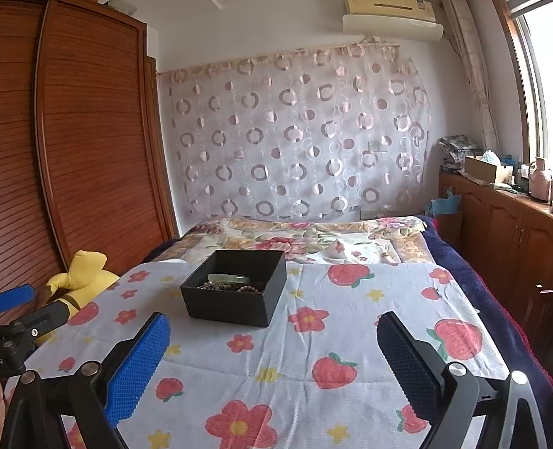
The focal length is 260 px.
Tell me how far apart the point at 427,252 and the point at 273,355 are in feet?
3.26

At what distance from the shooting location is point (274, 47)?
182.6 cm

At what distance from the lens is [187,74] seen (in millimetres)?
1985

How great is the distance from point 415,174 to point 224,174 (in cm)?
167.4

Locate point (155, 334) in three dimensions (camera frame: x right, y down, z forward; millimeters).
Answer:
(-51, 46, 93)

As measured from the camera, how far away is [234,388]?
22.8cm

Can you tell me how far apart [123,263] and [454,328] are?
1.26m

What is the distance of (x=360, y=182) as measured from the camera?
207.3 cm

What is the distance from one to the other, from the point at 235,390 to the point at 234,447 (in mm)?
70

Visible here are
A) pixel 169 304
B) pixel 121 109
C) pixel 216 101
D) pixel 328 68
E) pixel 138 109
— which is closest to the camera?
pixel 169 304

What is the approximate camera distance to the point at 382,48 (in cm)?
164.9

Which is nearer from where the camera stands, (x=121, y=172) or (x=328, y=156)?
(x=121, y=172)

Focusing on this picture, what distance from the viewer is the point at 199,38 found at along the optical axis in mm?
1866

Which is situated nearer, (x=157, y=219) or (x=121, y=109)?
(x=121, y=109)

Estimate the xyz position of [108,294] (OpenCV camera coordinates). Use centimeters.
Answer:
(-34.5, 13.8, 43.0)

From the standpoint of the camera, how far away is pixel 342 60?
1761 mm

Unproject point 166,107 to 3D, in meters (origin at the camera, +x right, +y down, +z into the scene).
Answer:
(-1.040, -1.135, 2.105)

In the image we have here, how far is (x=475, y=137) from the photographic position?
1.62 meters

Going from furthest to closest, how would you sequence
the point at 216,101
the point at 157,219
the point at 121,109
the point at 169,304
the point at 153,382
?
1. the point at 216,101
2. the point at 157,219
3. the point at 121,109
4. the point at 169,304
5. the point at 153,382

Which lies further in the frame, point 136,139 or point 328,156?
point 328,156

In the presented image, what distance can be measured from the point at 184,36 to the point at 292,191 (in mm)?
1882

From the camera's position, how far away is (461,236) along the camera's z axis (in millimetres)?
1548

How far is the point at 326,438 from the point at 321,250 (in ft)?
3.36
